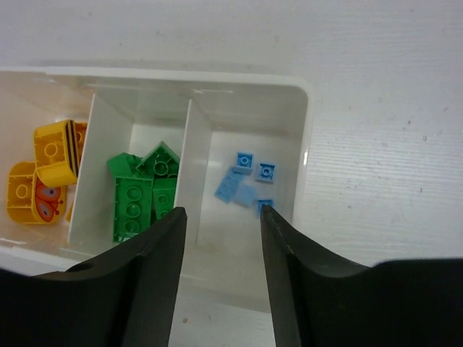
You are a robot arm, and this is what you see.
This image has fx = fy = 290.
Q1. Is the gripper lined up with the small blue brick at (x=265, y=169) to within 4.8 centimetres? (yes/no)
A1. no

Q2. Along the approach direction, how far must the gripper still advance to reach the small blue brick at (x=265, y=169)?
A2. 8.6 centimetres

